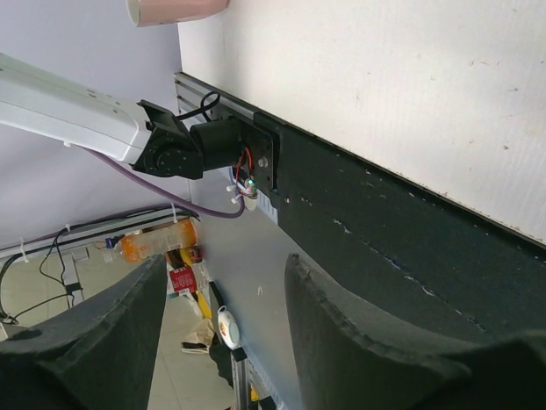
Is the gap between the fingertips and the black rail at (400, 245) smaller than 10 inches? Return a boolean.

True

